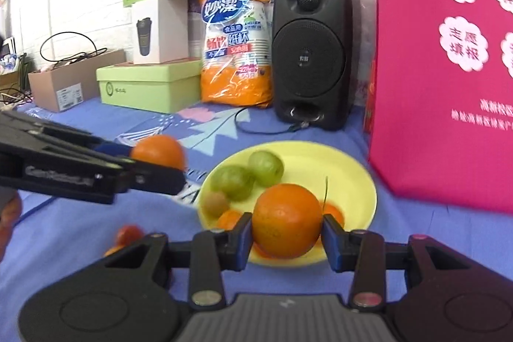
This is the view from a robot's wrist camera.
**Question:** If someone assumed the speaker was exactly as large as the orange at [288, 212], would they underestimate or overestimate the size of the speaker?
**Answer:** underestimate

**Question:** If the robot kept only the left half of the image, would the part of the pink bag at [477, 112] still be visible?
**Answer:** no

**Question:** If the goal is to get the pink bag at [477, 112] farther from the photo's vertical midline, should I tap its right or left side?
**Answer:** left

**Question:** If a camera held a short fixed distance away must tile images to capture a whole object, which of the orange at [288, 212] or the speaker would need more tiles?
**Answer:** the speaker

